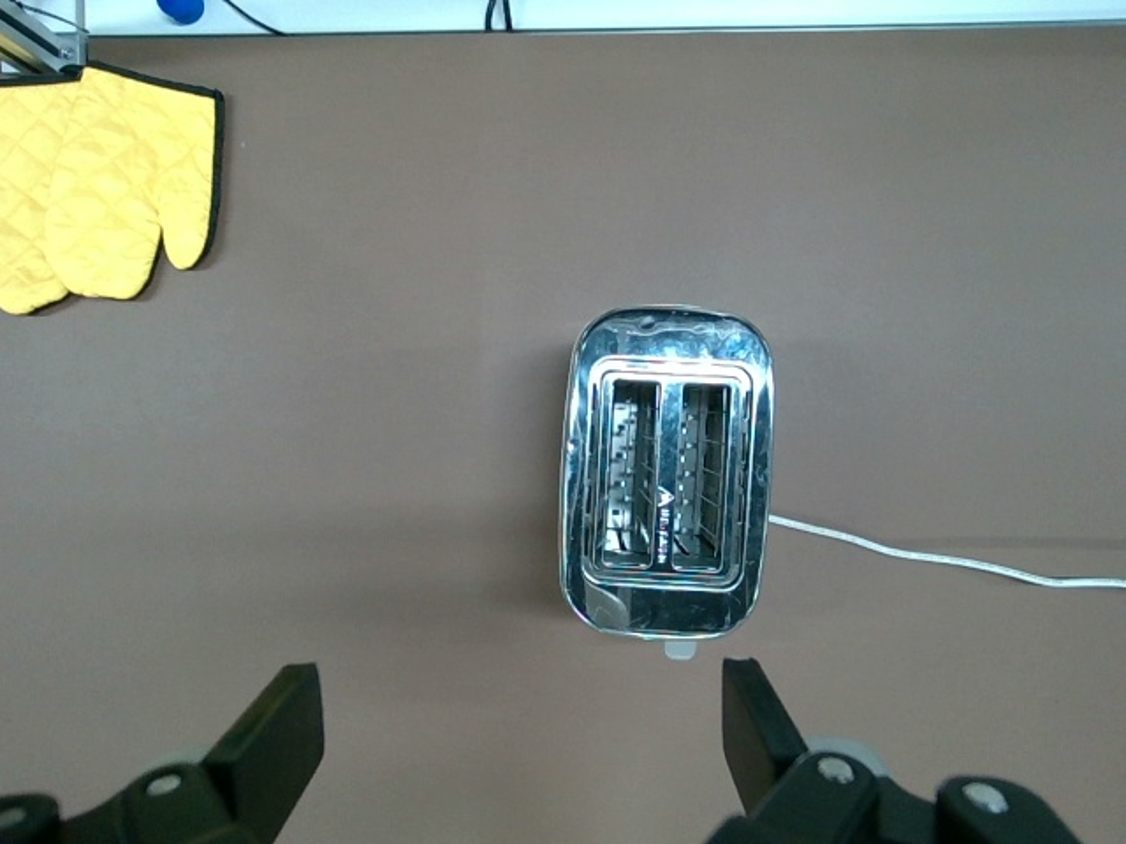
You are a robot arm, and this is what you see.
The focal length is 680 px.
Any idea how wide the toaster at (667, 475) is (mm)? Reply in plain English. Side to side, the width of the toaster at (667, 475) is about 153 millimetres.
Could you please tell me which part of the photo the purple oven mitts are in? The mitts are yellow, at the upper left.
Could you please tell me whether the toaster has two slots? Yes, the toaster has two slots.
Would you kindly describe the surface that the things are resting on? They are resting on a plain, brownish-grey flat surface.
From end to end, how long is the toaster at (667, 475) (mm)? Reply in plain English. In real life, the toaster at (667, 475) is about 242 millimetres long.
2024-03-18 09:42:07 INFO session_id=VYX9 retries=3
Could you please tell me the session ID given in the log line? VYX9
